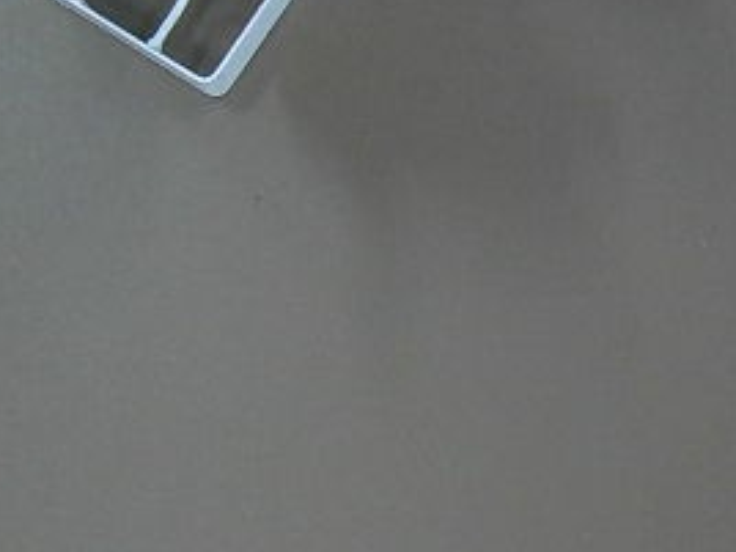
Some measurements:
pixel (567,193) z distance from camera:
43 centimetres.
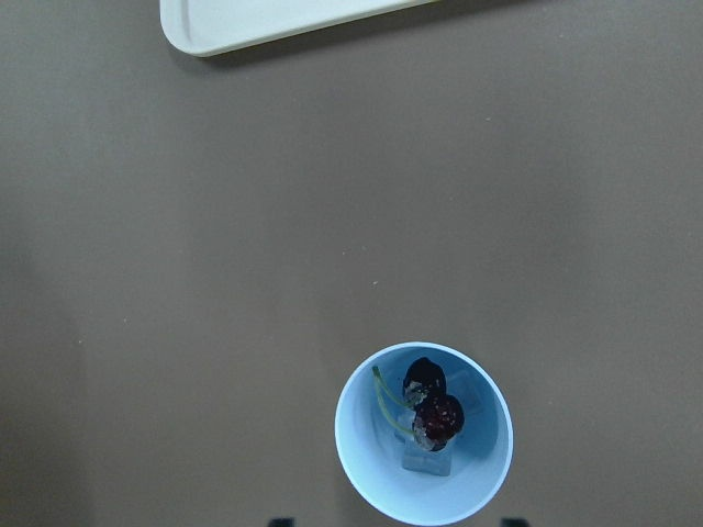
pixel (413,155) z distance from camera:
31 centimetres.
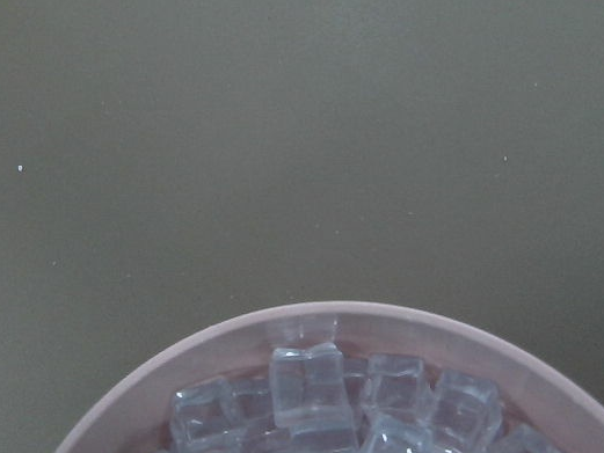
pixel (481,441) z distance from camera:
17 centimetres.
